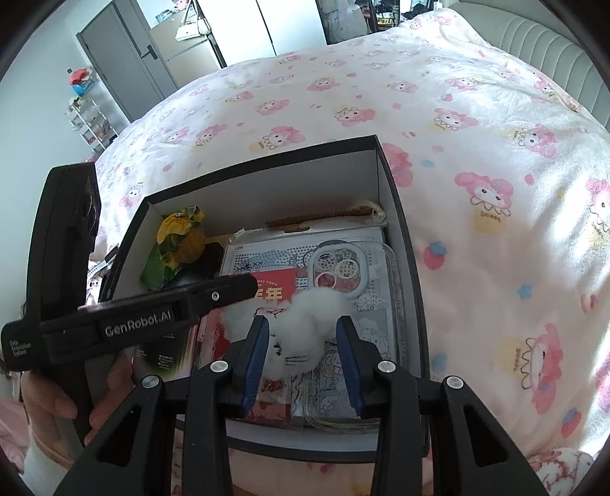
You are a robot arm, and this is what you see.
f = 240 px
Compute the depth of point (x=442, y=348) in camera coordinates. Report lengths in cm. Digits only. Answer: 17.0
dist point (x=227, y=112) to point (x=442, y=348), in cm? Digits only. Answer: 65.4
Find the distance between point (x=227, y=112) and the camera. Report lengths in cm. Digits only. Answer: 50.3
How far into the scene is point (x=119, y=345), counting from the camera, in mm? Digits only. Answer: 70
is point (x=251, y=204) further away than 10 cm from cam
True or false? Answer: true
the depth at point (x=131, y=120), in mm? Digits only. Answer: 1879
